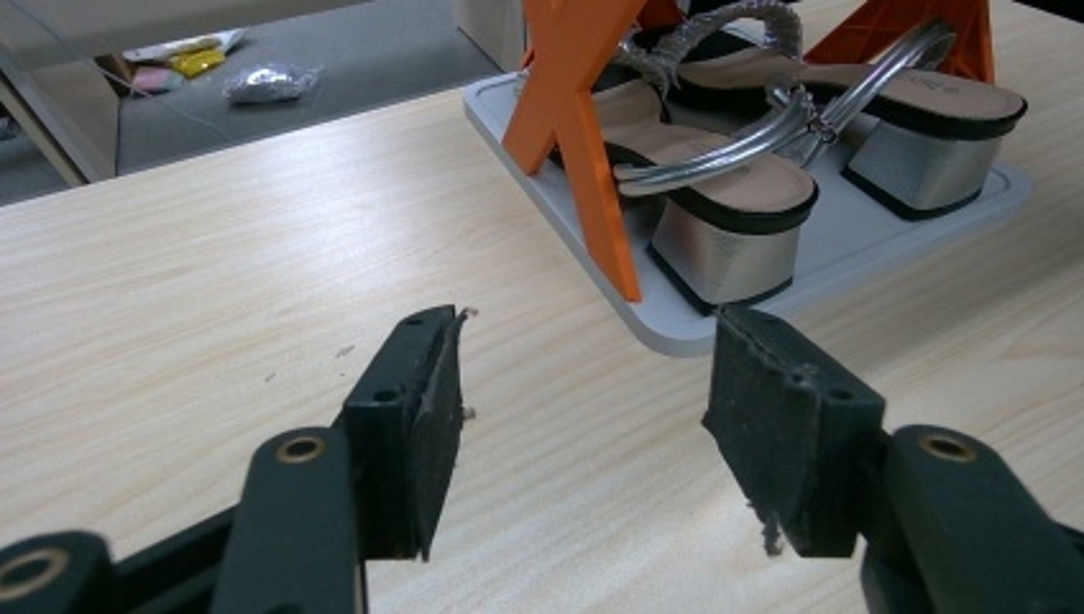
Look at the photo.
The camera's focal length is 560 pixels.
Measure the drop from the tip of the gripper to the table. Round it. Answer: 0.11 meters
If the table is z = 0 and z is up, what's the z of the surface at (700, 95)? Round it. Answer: 0.02 meters
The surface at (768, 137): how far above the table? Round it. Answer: 0.10 meters
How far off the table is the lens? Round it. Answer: 0.20 meters
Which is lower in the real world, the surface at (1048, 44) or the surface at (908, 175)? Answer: The surface at (1048, 44)
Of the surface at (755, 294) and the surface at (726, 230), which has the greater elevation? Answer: The surface at (726, 230)
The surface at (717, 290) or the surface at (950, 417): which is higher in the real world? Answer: The surface at (717, 290)
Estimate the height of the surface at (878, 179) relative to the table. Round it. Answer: 0.02 meters
